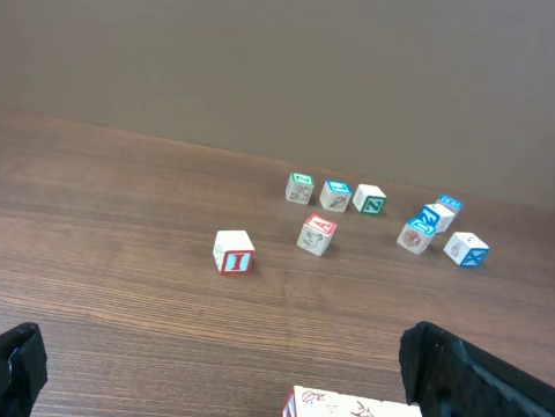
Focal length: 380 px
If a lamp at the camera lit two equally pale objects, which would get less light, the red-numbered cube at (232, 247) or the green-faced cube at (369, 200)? the green-faced cube
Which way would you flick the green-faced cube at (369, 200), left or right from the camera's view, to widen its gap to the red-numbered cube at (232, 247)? right
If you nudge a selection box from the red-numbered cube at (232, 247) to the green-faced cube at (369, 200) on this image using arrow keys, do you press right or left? right
